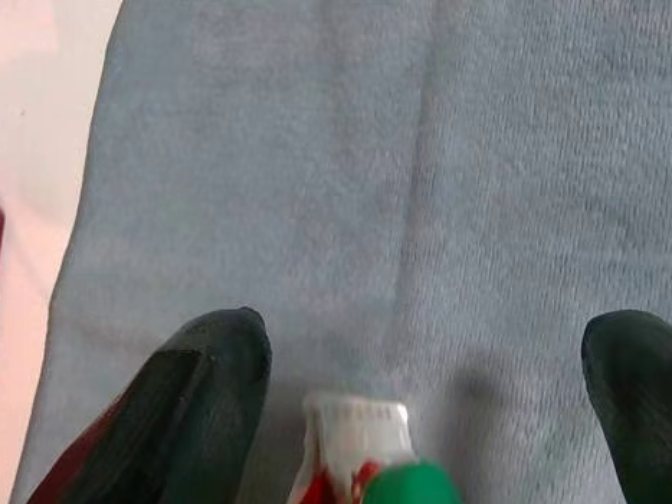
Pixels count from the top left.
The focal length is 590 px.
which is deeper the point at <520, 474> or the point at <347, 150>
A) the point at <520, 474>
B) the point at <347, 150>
B)
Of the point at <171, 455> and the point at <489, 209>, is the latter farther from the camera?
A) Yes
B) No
A)
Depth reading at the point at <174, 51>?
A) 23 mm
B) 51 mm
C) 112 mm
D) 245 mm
D)
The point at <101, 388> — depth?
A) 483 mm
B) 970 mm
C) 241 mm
C)
